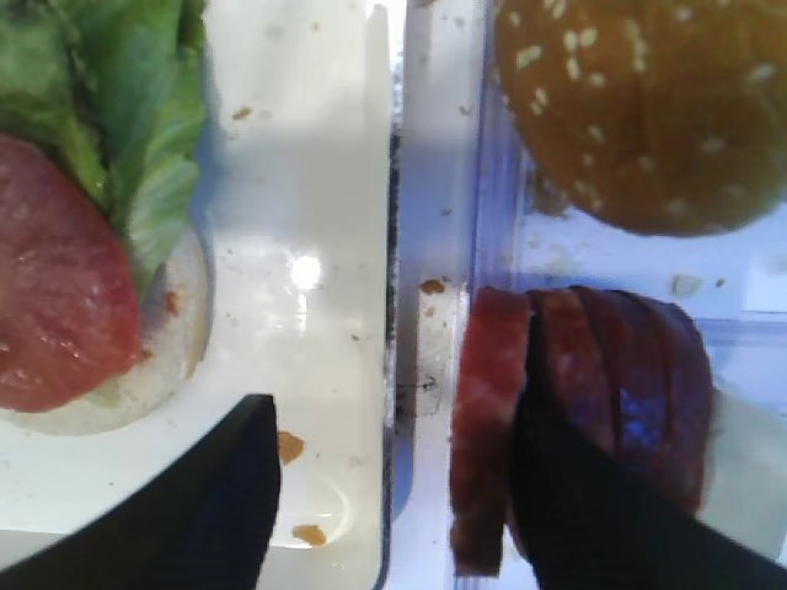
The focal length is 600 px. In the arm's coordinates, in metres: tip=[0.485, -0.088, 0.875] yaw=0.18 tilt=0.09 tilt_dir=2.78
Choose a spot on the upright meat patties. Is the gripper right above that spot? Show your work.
Upright meat patties: at (491, 419)
Spot straight below the gripper: (410, 323)
Gap right in the image: about 0.018 m
Gap up in the image: about 0.009 m (measured parallel to the ground, though from here the point appears below the landing spot)
Image right, in the arm's axes = (cos(yaw), sin(yaw)) = (cos(0.18), sin(0.18)) = (0.984, 0.179)
Image up, in the arm's axes = (-sin(yaw), cos(yaw)) = (-0.179, 0.984)
Move = gap right * image right + gap up * image up = 0.018 * (0.984, 0.179) + 0.009 * (-0.179, 0.984) = (0.016, 0.012) m
New position = tip + move = (0.485, -0.088) + (0.016, 0.012) = (0.501, -0.076) m
Distance to move = sqrt(0.016^2 + 0.012^2) = 0.02000 m
Lined up (within 0.02 m)? 0.02000 >= 0.02, so no
